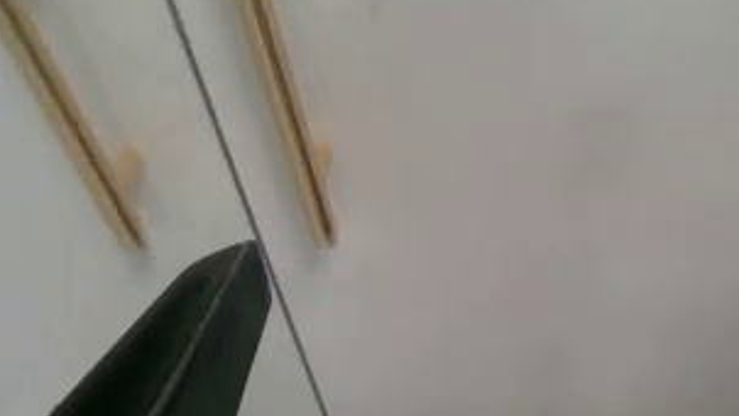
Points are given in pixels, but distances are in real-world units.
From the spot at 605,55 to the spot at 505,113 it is 45mm.
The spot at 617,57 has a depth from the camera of 289mm.
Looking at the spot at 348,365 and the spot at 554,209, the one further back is the spot at 348,365.
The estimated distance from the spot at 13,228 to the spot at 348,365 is 175mm.
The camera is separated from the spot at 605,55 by 290mm.
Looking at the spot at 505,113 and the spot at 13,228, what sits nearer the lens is the spot at 505,113.
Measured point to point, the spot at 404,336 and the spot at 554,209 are 121mm apart.
